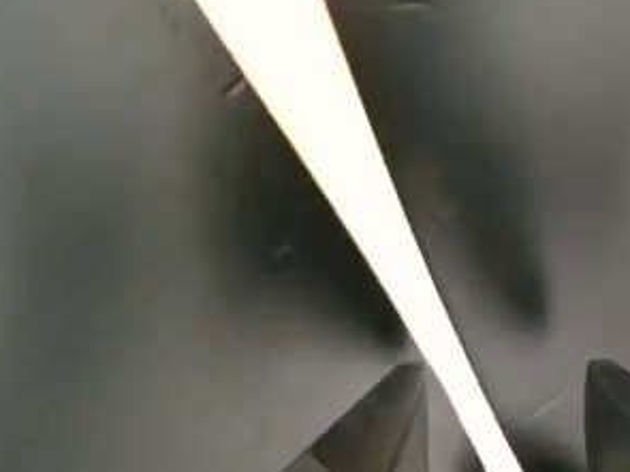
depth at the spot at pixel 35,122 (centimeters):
10.7
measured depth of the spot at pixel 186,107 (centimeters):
10.5
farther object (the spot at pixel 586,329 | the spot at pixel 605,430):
spot at pixel 586,329
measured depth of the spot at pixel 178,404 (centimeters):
12.1
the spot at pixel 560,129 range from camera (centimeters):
10.8
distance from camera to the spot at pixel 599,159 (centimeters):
11.0
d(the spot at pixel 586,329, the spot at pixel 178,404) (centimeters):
7.3
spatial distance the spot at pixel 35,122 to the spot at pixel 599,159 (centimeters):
8.6
